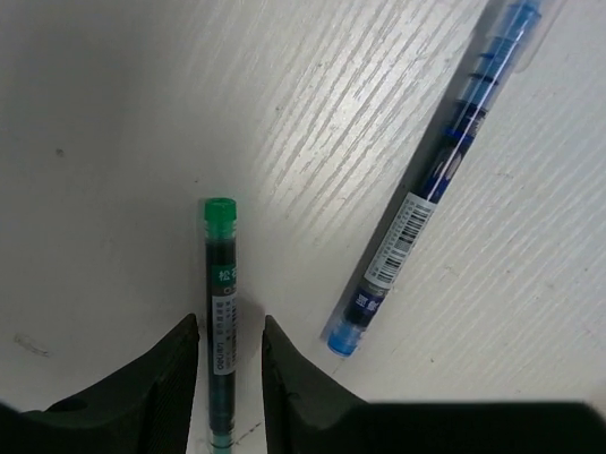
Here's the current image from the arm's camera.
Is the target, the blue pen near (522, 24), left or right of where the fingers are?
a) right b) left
a
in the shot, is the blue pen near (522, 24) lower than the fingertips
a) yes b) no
b
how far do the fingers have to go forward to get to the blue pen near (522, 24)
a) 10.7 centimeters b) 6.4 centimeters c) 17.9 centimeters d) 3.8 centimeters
d
